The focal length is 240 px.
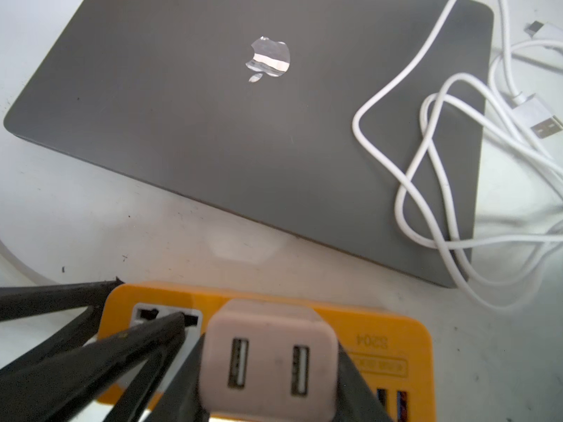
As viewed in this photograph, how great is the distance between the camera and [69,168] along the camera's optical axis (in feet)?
0.488

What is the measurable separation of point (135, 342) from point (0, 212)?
6.15 inches

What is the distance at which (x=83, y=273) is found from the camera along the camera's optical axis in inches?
5.32

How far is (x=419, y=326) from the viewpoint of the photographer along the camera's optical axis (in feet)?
0.369

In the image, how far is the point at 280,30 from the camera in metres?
0.175

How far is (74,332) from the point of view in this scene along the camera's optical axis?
0.105 metres

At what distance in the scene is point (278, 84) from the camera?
165 mm

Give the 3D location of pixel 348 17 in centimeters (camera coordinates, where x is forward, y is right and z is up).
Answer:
(18.4, 5.0, 13.8)

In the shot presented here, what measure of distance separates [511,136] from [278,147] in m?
0.165

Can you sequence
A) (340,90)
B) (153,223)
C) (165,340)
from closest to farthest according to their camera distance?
1. (165,340)
2. (153,223)
3. (340,90)

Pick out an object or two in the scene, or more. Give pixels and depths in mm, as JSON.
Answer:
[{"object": "orange power strip", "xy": [382, 328], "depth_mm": 109}, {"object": "beige two-port charger", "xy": [273, 355], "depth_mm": 69}]

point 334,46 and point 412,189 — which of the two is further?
point 334,46

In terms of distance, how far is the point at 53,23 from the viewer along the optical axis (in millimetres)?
173

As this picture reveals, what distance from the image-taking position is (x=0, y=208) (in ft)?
0.458

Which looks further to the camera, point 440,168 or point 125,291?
point 440,168

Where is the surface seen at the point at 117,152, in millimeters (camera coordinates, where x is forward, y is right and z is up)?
(145, -107, 36)

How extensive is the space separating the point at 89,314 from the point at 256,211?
0.328 feet
